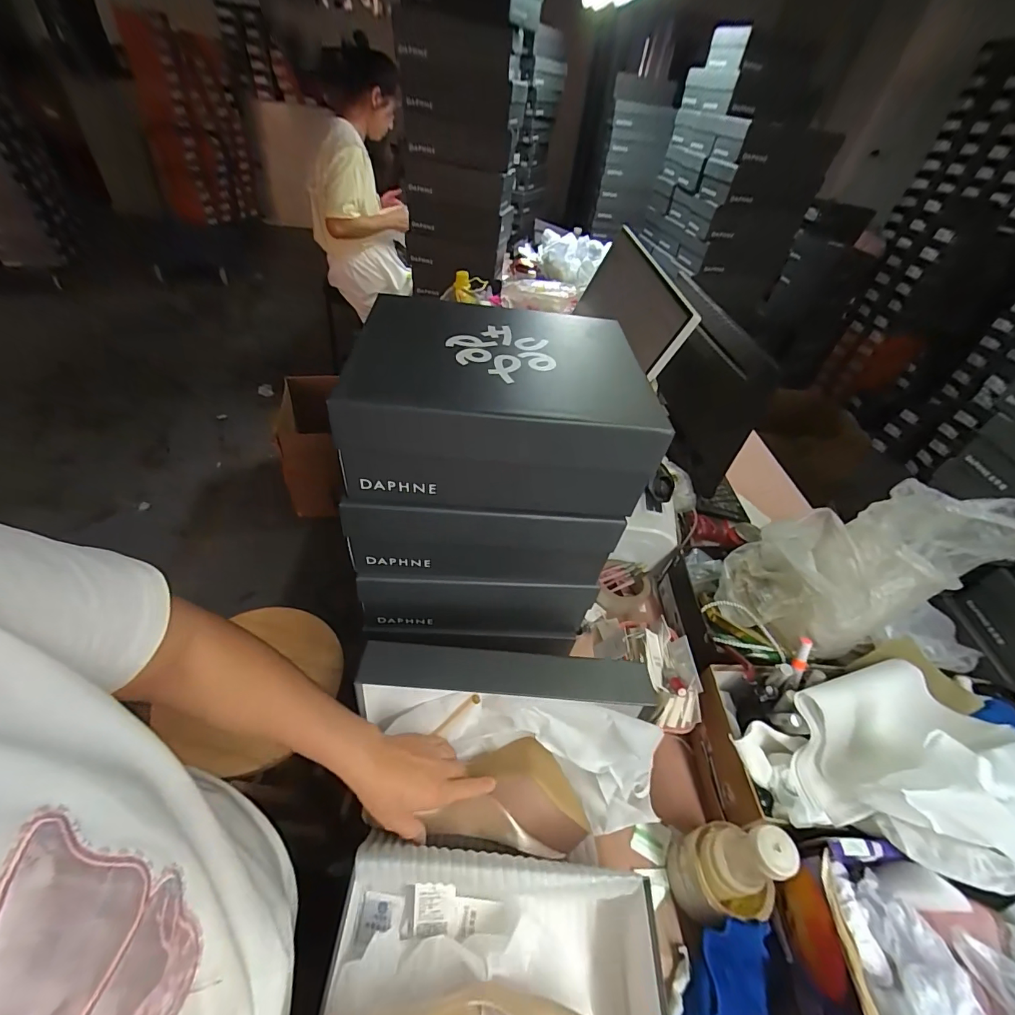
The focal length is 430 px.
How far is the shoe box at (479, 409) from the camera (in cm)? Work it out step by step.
Edge pixels: (328, 407), (673, 433)
True size ~ 37.9 cm
Size in pixels = sqrt((673 - 328)**2 + (433 - 407)**2) = 346 px
Distance = focal length * true size / size in pixels = 430 * 37.9 / 346 = 47.1 cm
